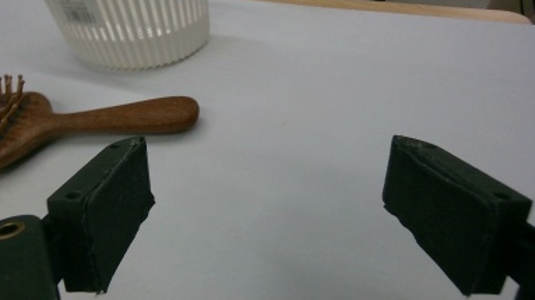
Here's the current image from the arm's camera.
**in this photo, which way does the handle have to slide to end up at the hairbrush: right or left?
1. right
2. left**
2

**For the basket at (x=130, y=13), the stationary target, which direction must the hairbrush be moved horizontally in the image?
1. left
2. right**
2

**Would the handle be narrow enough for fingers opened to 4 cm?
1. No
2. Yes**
2

